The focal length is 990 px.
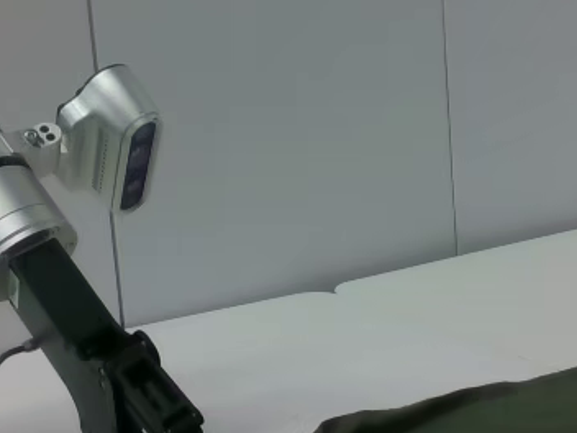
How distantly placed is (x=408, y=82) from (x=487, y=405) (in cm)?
45.8

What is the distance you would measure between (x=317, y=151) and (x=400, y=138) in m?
0.100

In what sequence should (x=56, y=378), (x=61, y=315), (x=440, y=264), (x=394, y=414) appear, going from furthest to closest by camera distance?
(x=440, y=264) > (x=56, y=378) > (x=394, y=414) > (x=61, y=315)

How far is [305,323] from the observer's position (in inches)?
34.79

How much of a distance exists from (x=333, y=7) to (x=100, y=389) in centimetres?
59.1

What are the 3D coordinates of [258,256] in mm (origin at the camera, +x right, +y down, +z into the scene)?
(-30, 40, 984)

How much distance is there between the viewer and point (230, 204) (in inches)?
37.86

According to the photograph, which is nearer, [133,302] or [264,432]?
[264,432]

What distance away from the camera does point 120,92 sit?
564 mm

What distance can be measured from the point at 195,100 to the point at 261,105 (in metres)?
0.068

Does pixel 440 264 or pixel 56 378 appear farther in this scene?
pixel 440 264

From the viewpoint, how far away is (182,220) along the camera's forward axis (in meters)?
0.942

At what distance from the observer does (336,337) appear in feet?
2.766

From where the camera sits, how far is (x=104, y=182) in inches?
23.13

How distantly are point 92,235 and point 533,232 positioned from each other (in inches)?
20.23

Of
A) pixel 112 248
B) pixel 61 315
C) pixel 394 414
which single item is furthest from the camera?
pixel 112 248

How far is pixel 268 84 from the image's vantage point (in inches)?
37.75

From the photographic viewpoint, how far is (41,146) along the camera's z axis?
569mm

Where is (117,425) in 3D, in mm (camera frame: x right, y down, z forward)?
(-82, 99, 481)

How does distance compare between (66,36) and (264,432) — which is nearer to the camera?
(264,432)

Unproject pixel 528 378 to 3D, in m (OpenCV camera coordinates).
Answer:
(0.167, 0.112, 0.710)

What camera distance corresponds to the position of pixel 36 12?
33.40 inches

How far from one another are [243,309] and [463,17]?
0.389 metres
